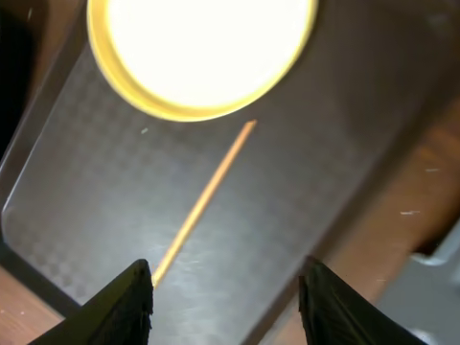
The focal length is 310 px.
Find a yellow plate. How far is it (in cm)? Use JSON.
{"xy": [153, 78], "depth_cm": 27.5}
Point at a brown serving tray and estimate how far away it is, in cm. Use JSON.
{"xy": [106, 169], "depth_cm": 29.3}
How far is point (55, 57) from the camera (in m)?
0.294
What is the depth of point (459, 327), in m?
0.226
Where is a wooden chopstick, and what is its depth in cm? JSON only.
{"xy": [196, 212], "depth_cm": 27.8}
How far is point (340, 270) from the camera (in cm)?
25.7
